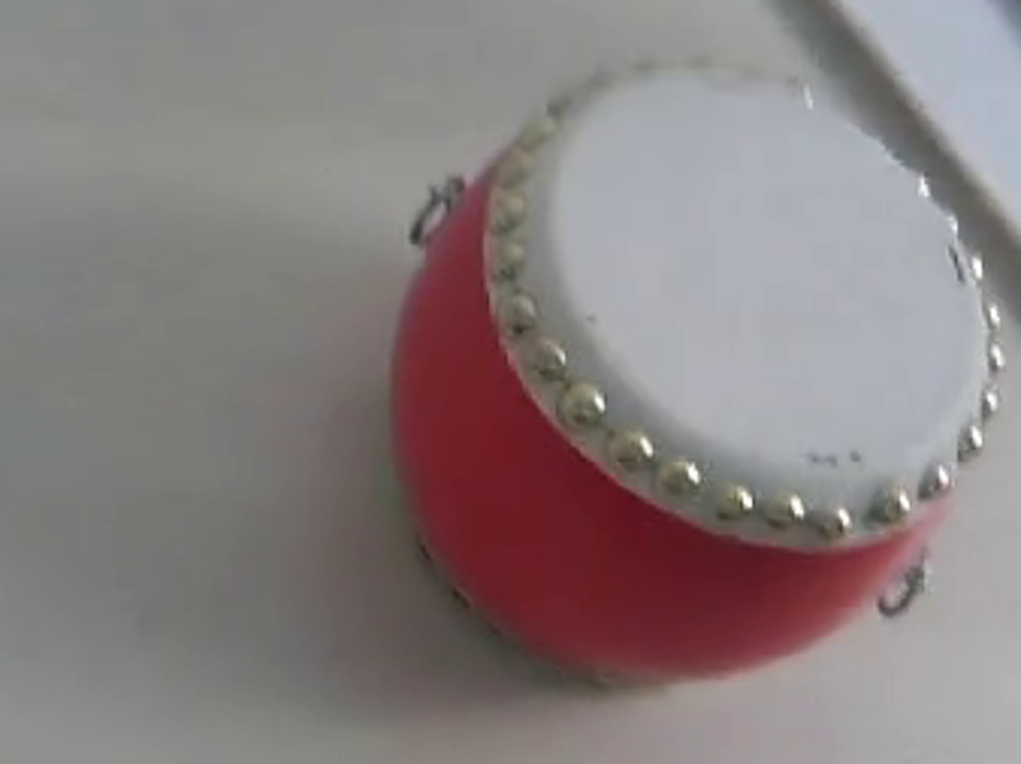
Q: Is the drum narrower than 7.2 cm or not? Yes or no?
A: No
Q: Holding the camera still, in which sideways direction must the drum be moved to be centred in the image?
A: Left
